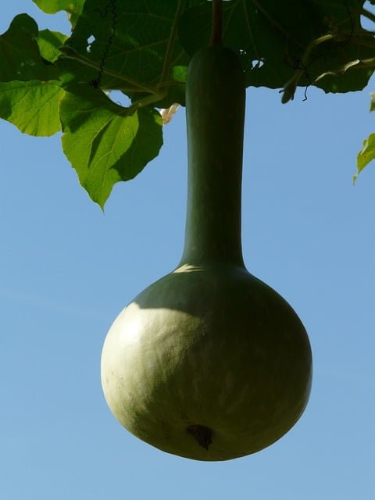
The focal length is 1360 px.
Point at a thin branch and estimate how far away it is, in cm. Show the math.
Position in the image: (115, 74)
Edges: (59, 48), (156, 93)
Span in the image = √((156 - 59)² + (93 - 48)²) = 107 px
Physical span ≈ 10.1 cm
Distance = focal length · physical span / span in the image = 1360 · 10.1 / 107 = 128.4 cm
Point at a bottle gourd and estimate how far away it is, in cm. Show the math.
Position in the image: (208, 308)
Edges: (205, 458), (217, 48)
Span in the image = √((217 - 205)² + (458 - 48)²) = 410 px
Physical span ≈ 31.3 cm
Distance = focal length · physical span / span in the image = 1360 · 31.3 / 410 = 103.8 cm
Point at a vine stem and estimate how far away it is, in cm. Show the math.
Position in the image: (302, 69)
Edges: (281, 101), (325, 34)
Span in the image = √((325 - 281)² + (101 - 34)²) = 80 px
Physical span ≈ 7.5 cm
Distance = focal length · physical span / span in the image = 1360 · 7.5 / 80 = 127.5 cm
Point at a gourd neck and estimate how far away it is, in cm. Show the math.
Position in the image: (215, 158)
Edges: (213, 263), (216, 46)
Span in the image = √((216 - 213)² + (263 - 46)²) = 217 px
Physical span ≈ 18.6 cm
Distance = focal length · physical span / span in the image = 1360 · 18.6 / 217 = 116.6 cm
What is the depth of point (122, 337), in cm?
104.4
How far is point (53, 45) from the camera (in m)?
1.34
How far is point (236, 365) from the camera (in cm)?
100.5
